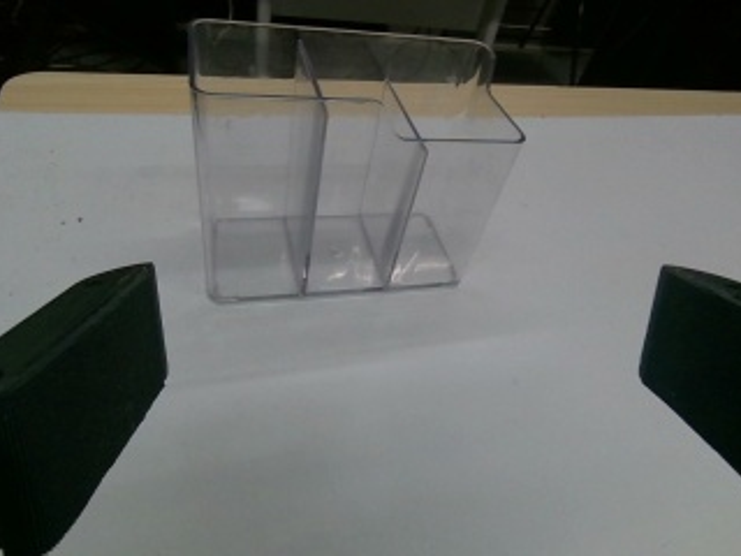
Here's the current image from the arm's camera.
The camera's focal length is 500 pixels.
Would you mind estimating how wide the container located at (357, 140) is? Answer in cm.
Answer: Probably around 12.6 centimeters.
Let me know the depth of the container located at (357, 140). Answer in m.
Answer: Maybe 0.186 meters.
